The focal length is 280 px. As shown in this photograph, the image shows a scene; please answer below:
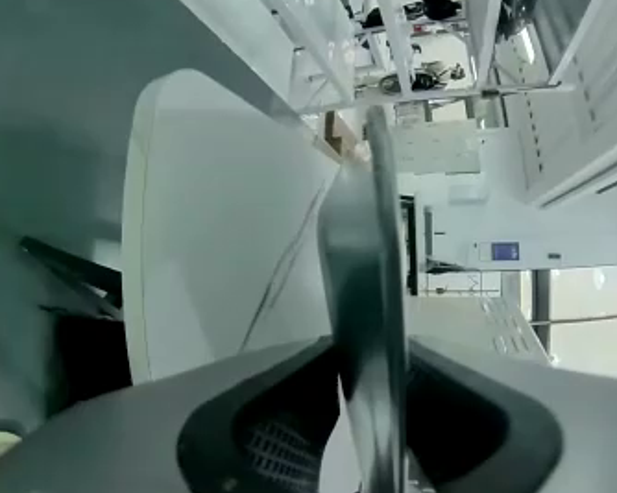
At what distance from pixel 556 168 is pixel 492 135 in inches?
60.00

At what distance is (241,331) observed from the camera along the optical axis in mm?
170

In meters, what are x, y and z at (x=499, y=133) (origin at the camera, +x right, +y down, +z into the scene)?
(3.039, -1.756, 3.576)

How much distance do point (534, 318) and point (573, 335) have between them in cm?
73.7

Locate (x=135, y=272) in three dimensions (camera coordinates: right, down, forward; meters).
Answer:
(-0.072, 0.012, 0.113)

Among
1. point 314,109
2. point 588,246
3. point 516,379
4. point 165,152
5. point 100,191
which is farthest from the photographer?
point 588,246

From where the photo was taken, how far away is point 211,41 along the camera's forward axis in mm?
1013

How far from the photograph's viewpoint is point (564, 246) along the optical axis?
3187 mm

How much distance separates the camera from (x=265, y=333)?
19.1 centimetres

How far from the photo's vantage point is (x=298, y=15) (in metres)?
0.992

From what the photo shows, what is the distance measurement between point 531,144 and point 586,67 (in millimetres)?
1867

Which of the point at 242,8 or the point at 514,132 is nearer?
the point at 242,8

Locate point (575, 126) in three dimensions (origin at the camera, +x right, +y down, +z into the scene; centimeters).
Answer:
(297.0, -127.0, 208.2)

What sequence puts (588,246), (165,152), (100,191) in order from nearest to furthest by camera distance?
(165,152) < (100,191) < (588,246)

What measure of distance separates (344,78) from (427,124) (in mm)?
2972

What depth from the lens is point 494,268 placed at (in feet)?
12.110

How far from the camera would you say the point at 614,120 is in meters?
1.236

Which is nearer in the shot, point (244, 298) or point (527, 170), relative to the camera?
point (244, 298)

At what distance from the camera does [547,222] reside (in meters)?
3.292

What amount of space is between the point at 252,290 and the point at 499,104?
5.312 metres

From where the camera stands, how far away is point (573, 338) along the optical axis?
3174 millimetres

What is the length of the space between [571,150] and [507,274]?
7.181ft
